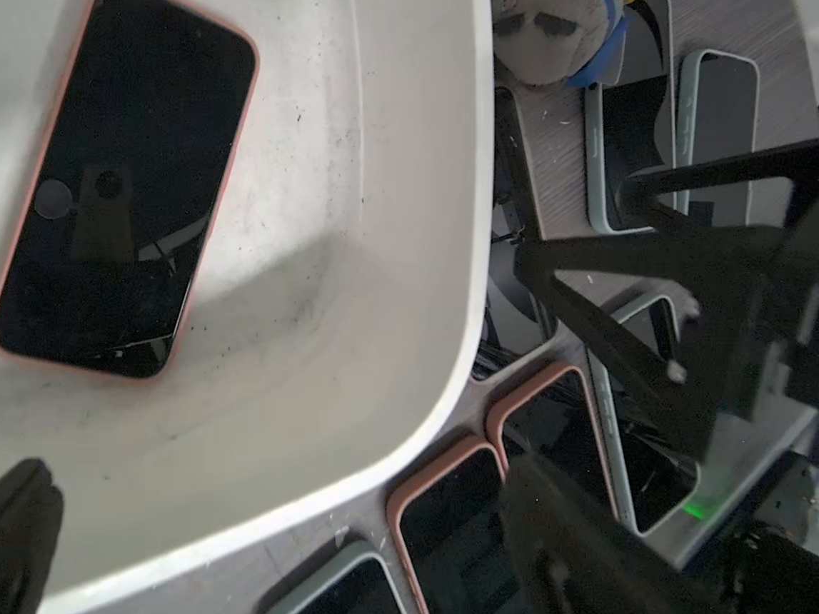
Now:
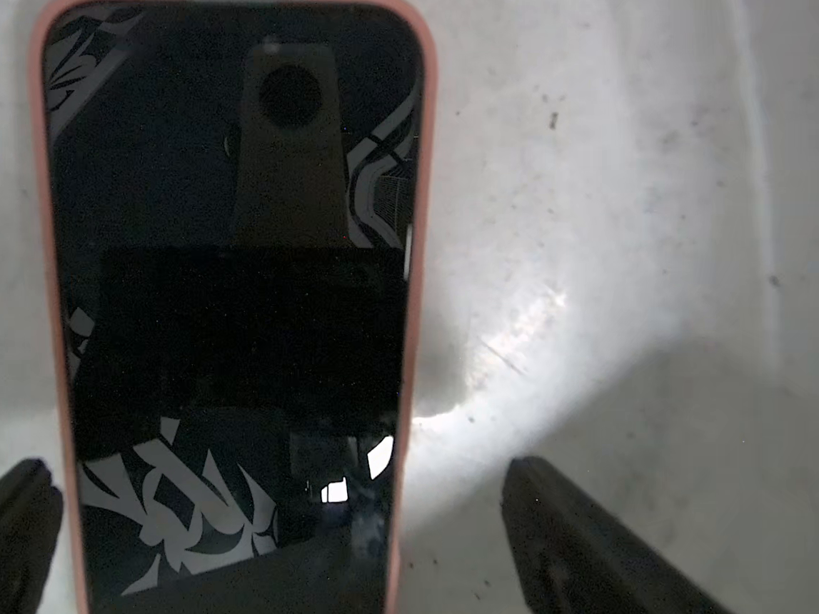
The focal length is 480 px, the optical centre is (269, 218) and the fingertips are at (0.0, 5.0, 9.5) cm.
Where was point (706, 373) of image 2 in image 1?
[339, 247]
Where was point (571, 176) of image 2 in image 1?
[302, 144]
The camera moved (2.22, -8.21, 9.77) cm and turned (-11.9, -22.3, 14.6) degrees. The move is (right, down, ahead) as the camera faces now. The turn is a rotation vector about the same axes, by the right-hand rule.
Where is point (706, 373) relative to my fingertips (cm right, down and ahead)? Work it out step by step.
Same point in image 1: (339, 247)
Lens distortion: small
With the camera's turn undone = (339, 247) rotated by (11.9, 22.3, -14.6) degrees = (546, 95)
Disparity in y = 95 - 373 = -278 px
Pixels from centre = 95 - 218 = -123 px
Depth = (focal length × move down - pixels from centre × move ahead) / disparity = (480 × (-8.21) - (-123) × 9.77) / (-278) = (-3940.8 - (-1201.71)) / (-278) = -2739.09 / (-278) = 9.9 cm
Right of the camera ≈ 9.0 cm
Down from the camera ≈ 3.0 cm
Offset = (right, down, depth) - fingertips = (9.0, 3.0, 9.9) - (0.0, 5.0, 9.5) = (9.0, -2.0, 0.4) cm
Would the fingertips close on that exact spot? no
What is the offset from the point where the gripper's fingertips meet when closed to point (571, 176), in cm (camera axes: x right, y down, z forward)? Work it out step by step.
Same point in image 1: (302, 144)
Lens distortion: small
With the camera's turn undone = (302, 144) rotated by (11.9, 22.3, -14.6) degrees = (474, -11)
Disparity in y = -11 - 176 = -187 px
Pixels from centre = -11 - 218 = -229 px
Depth = (focal length × move down - pixels from centre × move ahead) / disparity = (480 × (-8.21) - (-229) × 9.77) / (-187) = (-3940.8 - (-2237.33)) / (-187) = -1703.47 / (-187) = 9.1 cm
Right of the camera = (x - centre x) × depth / focal length = (571 - 269) × 9.1 / 480 = 5.7 cm
Down from the camera = (y - centre y) × depth / focal length = (176 - 218) × 9.1 / 480 = -0.8 cm
Offset = (right, down, depth) - fingertips = (5.7, -0.8, 9.1) - (0.0, 5.0, 9.5) = (5.7, -5.8, -0.4) cm
Would the fingertips close on that exact spot? no
